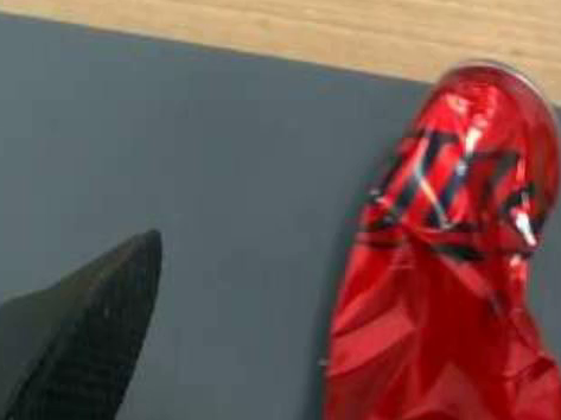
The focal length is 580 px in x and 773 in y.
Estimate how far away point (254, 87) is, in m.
0.271
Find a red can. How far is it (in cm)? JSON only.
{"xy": [446, 396], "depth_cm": 16.1}
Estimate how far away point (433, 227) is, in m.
0.191
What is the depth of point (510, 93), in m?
0.200
